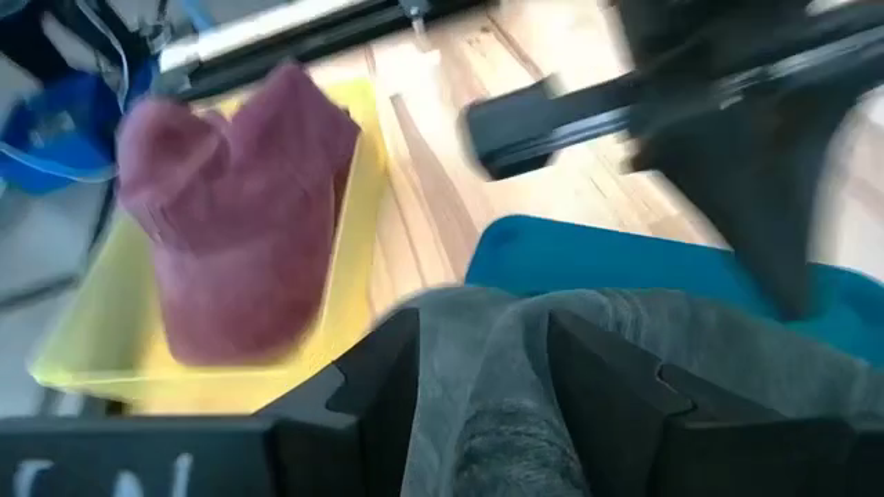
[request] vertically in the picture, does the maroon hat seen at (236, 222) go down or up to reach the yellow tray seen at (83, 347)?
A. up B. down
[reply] B
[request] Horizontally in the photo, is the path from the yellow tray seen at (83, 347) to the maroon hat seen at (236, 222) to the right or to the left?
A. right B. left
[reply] A
